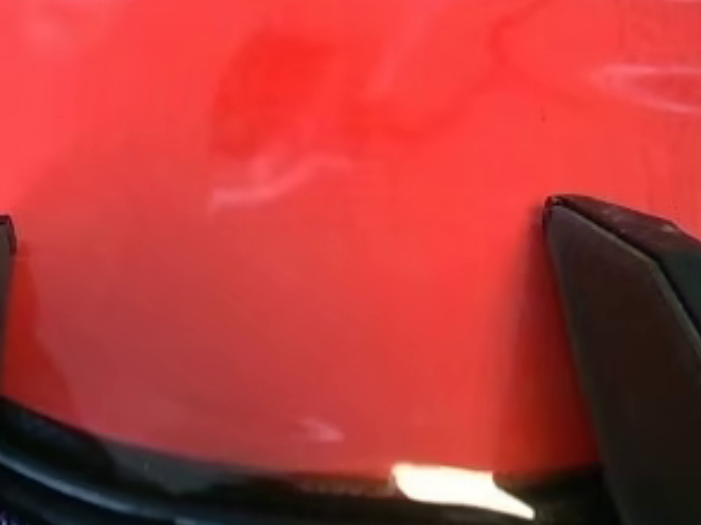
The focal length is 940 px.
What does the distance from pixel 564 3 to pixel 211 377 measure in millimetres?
78

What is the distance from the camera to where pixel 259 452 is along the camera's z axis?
0.11 meters

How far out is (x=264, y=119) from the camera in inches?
5.21

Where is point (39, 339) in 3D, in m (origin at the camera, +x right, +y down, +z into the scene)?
(-0.040, 0.010, 0.117)

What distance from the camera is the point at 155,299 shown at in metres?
0.12

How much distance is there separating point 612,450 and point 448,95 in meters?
0.06

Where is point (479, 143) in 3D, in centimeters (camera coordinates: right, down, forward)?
(1.7, -1.7, 13.3)

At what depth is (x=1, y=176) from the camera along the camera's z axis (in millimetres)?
126

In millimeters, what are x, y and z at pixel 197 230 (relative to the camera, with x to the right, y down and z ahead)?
(-21, -4, 124)

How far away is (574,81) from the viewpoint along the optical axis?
139 millimetres

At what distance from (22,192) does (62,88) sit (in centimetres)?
1.8

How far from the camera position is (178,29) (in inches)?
5.44

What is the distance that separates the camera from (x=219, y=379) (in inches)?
4.56

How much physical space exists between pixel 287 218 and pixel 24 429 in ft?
0.14

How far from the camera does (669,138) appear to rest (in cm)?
13.6

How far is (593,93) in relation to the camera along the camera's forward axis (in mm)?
138

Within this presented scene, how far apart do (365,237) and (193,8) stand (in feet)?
0.15

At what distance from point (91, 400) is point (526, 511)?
0.173 feet

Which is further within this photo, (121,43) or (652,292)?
(121,43)
